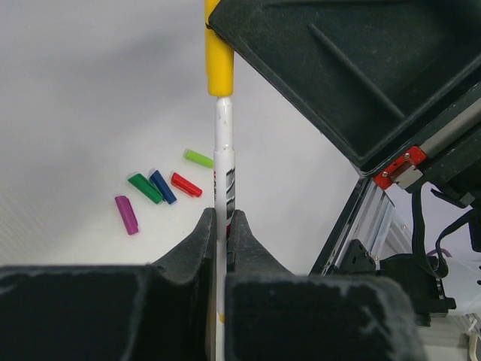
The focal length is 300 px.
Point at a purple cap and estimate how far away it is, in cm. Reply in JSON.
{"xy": [122, 202], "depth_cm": 30.4}
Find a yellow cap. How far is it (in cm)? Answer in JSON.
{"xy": [219, 54], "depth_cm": 11.2}
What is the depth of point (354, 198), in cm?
58.7
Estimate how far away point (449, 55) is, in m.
0.097
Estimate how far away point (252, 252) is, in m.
0.092
